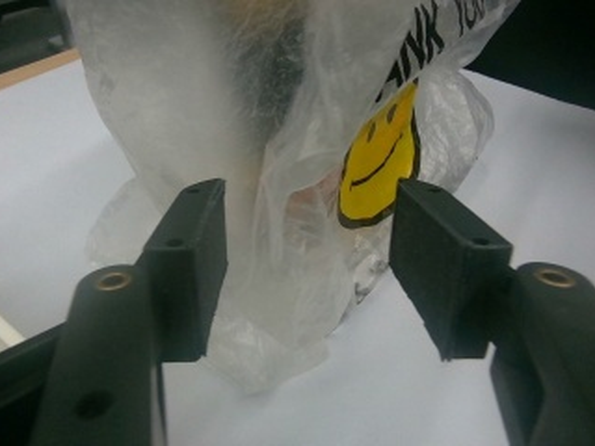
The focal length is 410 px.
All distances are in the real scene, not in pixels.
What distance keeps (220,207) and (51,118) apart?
0.310 metres

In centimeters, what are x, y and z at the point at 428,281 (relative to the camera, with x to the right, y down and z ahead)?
(2.9, 1.3, 9.2)

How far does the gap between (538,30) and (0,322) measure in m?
0.521

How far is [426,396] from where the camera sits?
21.1 centimetres

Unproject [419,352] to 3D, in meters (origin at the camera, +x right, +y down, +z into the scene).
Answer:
(0.068, 0.072, 0.227)

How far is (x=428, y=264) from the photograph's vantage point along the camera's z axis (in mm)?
92

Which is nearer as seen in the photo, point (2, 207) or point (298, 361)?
point (298, 361)

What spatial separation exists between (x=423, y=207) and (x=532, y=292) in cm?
3.1

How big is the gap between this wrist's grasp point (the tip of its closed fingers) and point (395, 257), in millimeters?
22

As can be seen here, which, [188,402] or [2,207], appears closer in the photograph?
[188,402]

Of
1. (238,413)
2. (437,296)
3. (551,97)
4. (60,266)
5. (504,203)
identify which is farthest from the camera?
(551,97)

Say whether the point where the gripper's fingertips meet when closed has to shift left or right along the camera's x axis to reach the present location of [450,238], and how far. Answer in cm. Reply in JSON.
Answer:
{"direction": "right", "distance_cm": 2.5}

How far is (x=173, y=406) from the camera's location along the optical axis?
0.637ft

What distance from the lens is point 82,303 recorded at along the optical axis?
0.068m

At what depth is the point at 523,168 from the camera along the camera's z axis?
35.2 cm

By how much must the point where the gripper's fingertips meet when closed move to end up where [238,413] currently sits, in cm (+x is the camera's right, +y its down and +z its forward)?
(-3.5, 9.1, 8.4)

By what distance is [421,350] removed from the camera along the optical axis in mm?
228

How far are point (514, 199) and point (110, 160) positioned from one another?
317mm

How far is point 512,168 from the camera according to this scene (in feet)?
1.148

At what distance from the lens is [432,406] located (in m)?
0.208

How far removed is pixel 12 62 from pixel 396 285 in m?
1.925

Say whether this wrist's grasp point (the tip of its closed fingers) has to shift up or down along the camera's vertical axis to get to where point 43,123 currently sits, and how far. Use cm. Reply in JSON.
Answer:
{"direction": "up", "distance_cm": 8.5}

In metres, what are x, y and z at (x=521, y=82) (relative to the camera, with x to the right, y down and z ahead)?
(0.253, -0.159, 0.461)

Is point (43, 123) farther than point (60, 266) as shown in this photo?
Yes

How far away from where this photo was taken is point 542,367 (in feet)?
0.203

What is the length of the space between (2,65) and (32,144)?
167.2cm

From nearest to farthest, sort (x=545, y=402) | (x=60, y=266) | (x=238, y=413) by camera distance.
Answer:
(x=545, y=402) < (x=238, y=413) < (x=60, y=266)
